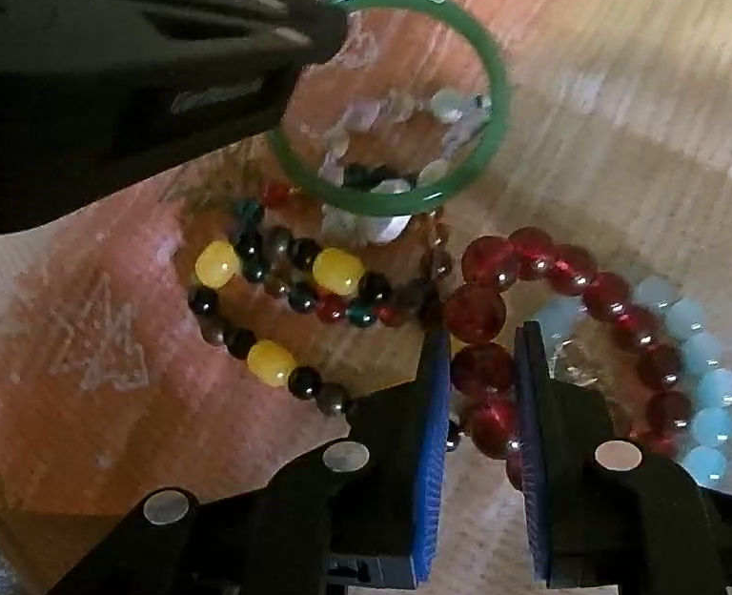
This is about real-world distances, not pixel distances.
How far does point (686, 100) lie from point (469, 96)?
0.073 meters

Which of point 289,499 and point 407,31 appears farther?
point 407,31

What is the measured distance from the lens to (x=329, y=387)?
0.166 meters

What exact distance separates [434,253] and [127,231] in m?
0.106

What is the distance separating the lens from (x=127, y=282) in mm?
187

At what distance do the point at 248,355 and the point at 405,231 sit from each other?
60 millimetres

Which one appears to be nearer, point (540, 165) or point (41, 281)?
point (540, 165)

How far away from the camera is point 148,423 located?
0.177m

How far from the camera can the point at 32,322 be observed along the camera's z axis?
0.188 metres

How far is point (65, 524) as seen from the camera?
0.171 m

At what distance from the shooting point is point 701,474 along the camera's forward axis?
0.135m

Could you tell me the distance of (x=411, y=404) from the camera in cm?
9.5

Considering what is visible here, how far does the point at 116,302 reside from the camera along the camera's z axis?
0.186 m

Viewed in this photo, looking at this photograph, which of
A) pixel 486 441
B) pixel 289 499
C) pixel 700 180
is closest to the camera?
pixel 289 499

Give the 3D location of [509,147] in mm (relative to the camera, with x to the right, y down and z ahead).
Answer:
(44, -47, 175)

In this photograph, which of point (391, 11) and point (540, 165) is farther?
point (391, 11)

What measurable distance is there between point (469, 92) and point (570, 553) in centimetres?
15.5

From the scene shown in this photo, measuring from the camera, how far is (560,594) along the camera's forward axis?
0.458ft

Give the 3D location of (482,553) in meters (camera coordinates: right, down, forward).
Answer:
(0.028, 0.071, 0.148)

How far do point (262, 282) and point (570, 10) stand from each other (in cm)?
14.2

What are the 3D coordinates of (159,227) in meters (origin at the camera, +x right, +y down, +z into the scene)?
(-0.071, -0.021, 0.191)

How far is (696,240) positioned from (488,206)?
64 millimetres

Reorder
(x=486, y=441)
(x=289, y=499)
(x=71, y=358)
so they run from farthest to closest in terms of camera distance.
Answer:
(x=71, y=358) > (x=486, y=441) > (x=289, y=499)
